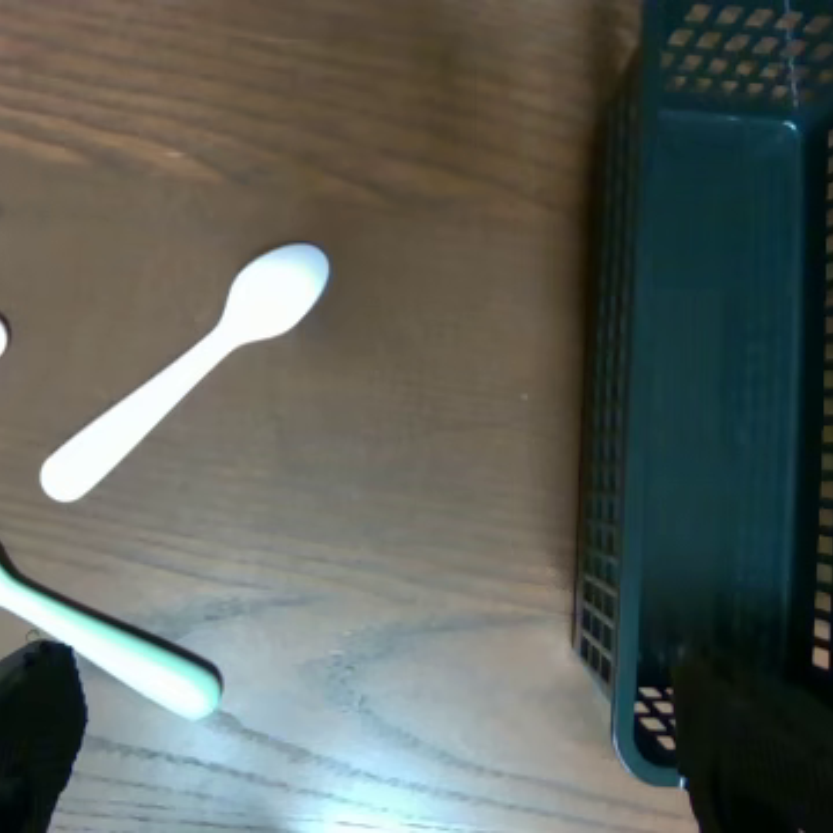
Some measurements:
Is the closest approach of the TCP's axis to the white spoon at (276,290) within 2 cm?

No.

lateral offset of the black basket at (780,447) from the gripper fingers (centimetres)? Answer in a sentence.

To line the gripper up with the black basket at (780,447), it needs to move 19.3 cm right.

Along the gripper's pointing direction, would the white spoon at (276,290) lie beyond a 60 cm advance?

No.

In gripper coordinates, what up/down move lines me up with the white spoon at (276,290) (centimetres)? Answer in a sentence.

In the end effector's frame, the vertical correction needed to align with the white spoon at (276,290) is 2.4 cm down.

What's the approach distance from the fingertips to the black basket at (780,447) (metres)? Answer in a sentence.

The approach depth from the fingertips to the black basket at (780,447) is about 0.237 m.

